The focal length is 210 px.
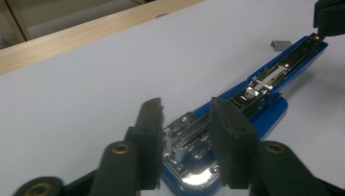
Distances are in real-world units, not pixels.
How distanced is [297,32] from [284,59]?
0.15 metres

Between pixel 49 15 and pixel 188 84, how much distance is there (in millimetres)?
1311

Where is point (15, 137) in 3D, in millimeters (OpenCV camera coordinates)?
(-128, 32, 163)

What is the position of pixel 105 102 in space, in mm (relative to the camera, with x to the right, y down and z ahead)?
(-64, 4, 196)

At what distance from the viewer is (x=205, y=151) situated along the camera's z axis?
0.14m

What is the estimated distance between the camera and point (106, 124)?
0.584 feet

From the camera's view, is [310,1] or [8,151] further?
[310,1]

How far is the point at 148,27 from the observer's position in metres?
0.30

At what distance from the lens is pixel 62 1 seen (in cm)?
121.3

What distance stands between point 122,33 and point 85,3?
48.90 inches

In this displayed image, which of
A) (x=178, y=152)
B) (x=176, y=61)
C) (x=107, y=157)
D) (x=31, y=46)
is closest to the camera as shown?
(x=107, y=157)

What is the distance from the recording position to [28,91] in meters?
0.20

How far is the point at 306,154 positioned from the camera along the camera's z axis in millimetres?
167

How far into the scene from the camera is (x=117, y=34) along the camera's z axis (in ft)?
0.94

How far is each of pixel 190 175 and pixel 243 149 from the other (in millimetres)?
69

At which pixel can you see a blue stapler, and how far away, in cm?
[250, 107], 16.3 cm

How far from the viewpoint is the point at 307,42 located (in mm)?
217
